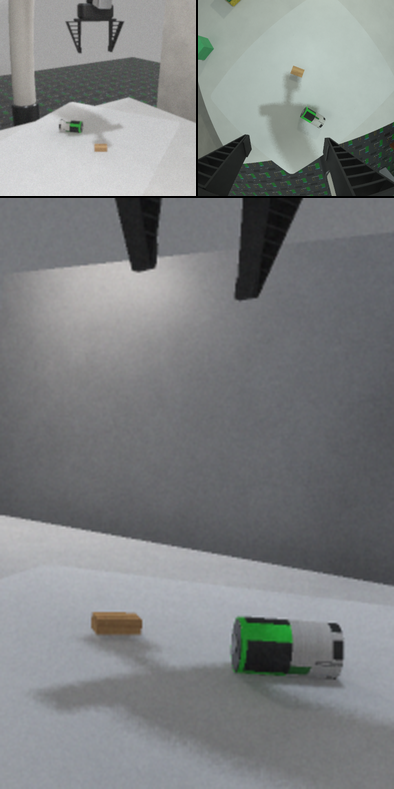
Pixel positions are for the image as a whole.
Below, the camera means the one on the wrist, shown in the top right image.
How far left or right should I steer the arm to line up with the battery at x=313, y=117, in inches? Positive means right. 1.9
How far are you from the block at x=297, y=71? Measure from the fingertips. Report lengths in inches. 8.9
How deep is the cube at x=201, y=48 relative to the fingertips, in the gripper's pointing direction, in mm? 176
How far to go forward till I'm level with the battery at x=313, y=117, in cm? 19.4
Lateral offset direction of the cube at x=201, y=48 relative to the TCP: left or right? left
